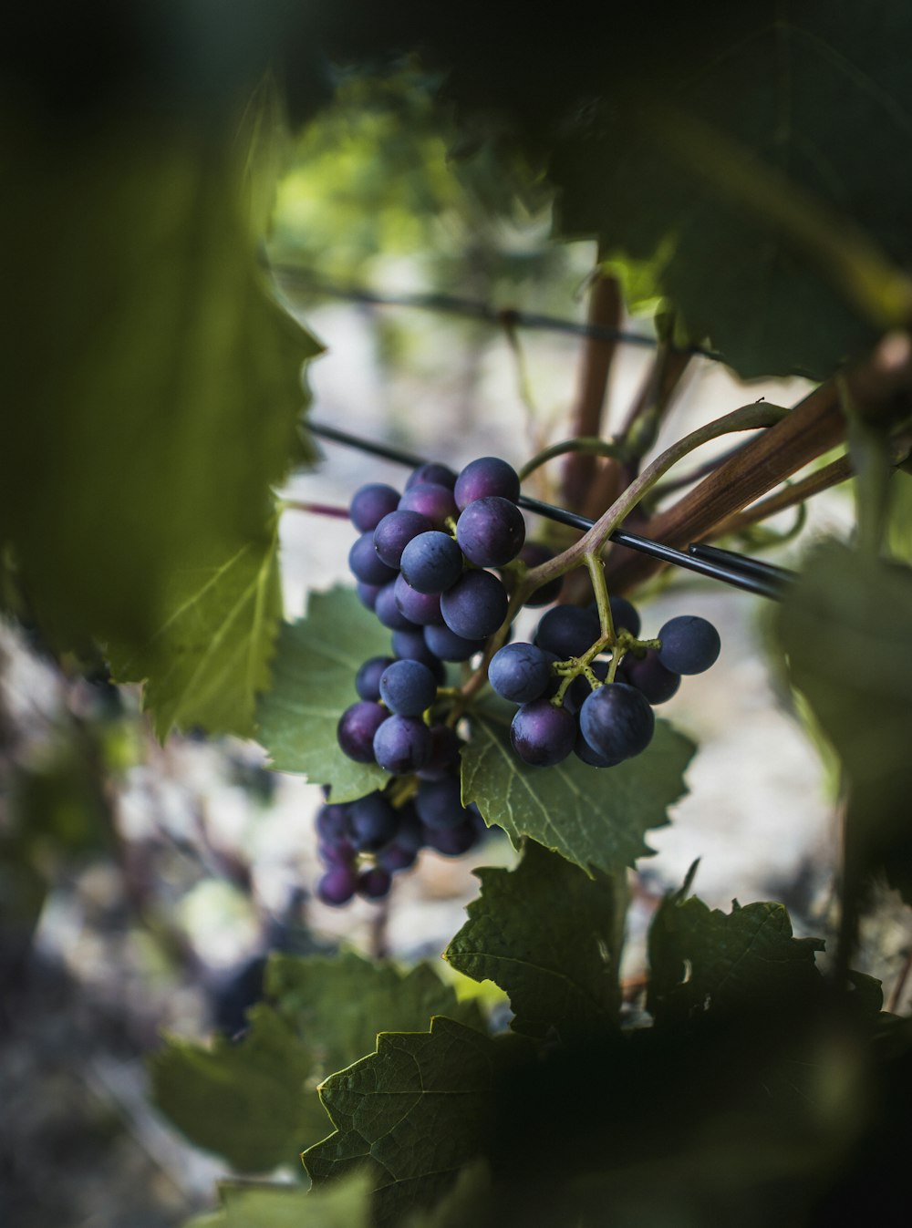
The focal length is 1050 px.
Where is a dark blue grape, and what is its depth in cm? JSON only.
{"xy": [617, 721], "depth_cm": 20.0}
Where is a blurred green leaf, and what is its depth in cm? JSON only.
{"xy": [573, 793], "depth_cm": 24.6}
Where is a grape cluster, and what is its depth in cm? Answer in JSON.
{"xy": [594, 683], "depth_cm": 20.9}
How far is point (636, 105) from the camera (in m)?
0.18
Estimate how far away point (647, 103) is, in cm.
18.3
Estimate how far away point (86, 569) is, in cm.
15.3
